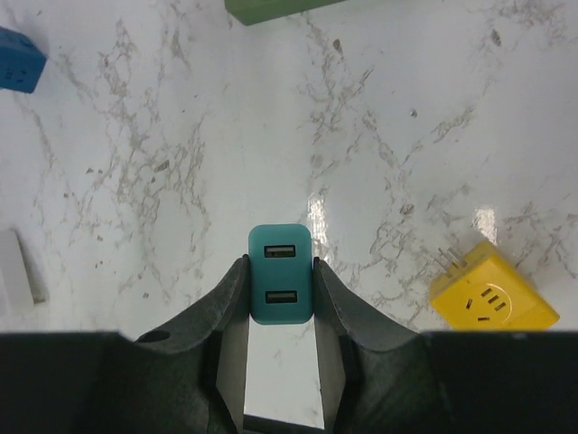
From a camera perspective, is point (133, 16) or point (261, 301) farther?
point (133, 16)

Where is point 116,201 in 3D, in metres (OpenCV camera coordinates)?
(-0.223, -0.022, 0.458)

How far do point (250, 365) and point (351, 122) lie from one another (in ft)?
0.938

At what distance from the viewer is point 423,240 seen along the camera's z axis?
12.33 inches

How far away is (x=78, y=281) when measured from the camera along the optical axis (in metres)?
0.505

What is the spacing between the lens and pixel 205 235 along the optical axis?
407 millimetres

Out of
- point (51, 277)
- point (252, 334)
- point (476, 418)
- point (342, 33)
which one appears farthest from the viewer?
point (51, 277)

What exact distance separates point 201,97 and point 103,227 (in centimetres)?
22.7

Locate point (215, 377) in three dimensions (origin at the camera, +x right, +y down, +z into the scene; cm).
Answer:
(-1.3, 2.9, 6.5)

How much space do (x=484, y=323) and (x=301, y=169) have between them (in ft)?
0.669

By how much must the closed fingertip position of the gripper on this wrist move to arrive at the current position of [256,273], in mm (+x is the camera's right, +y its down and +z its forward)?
(-10, 1, -10)

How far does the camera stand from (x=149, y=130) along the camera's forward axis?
42.3 cm

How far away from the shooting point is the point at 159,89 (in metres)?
0.411

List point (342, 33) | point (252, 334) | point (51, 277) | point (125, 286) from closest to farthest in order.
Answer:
point (342, 33), point (252, 334), point (125, 286), point (51, 277)

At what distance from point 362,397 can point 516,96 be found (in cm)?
30.1

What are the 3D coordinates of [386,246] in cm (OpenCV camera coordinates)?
(9.2, 2.6, 32.6)

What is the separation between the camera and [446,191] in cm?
30.1

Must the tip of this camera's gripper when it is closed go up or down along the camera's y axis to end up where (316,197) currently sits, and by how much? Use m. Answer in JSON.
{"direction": "up", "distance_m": 0.041}

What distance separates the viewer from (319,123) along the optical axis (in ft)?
1.113

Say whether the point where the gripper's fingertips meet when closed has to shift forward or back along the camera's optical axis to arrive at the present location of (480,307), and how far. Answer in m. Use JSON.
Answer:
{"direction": "forward", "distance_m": 0.098}

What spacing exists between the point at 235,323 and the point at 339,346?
0.032 meters

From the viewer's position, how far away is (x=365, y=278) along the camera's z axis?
33.7cm

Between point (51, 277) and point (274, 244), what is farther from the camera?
point (51, 277)

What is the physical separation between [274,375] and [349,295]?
0.328 meters

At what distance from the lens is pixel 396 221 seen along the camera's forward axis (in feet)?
1.051

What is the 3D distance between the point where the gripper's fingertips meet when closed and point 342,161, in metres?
0.207

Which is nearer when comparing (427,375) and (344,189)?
(427,375)
